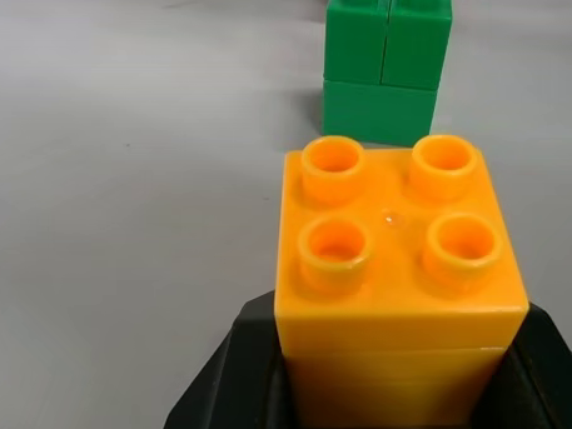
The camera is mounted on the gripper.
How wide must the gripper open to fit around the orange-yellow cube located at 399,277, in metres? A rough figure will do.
0.03 m
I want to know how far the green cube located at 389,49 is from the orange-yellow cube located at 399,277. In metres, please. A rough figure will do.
0.08 m
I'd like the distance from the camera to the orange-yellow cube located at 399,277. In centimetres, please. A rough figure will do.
7 cm
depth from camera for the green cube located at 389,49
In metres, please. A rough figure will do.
0.12 m
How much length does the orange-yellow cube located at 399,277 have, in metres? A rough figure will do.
0.05 m
